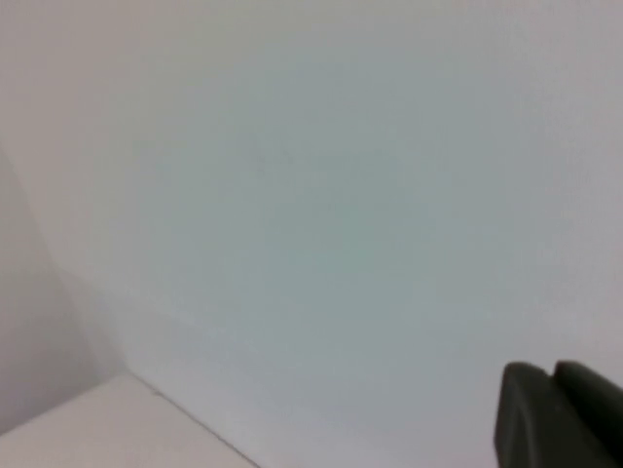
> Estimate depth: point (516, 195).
11.5 in
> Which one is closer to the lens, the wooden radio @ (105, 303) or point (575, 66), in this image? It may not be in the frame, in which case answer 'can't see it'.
can't see it
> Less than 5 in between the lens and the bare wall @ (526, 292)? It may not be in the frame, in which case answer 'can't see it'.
no
